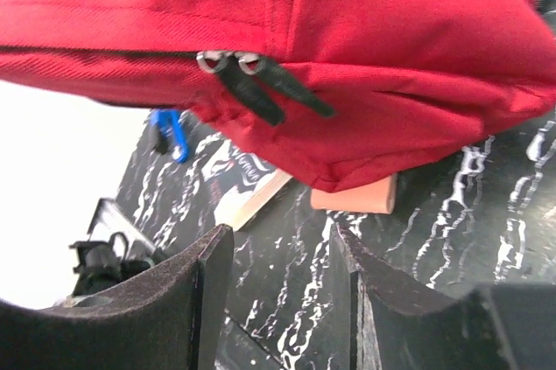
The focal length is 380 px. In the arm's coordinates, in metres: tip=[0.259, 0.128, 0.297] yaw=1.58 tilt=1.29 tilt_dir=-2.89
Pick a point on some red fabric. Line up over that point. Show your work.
Red fabric: at (425, 52)
Where the gripper would land: (479, 276)
Offset right in the image ≈ 0.049 m (as if seen from straight overhead; perspective puts the point's pixel left of the landing spot)
Offset up in the image ≈ 0.094 m
Image right, in the arm's axes = (cos(yaw), sin(yaw)) = (cos(1.58), sin(1.58)) = (-0.009, 1.000)
Image up, in the arm's axes = (-sin(yaw), cos(yaw)) = (-1.000, -0.009)
Move = offset right · image right + offset up · image up = 0.049 · (-0.009, 1.000) + 0.094 · (-1.000, -0.009) = (-0.094, 0.048) m
Goal = tip + move = (0.259, 0.128) + (-0.094, 0.048) = (0.165, 0.176) m
Length of the move = √((-0.094)² + 0.048²) = 0.106 m
Lined up before moving (within 0.02 m)? 0.106 ≥ 0.02, so no
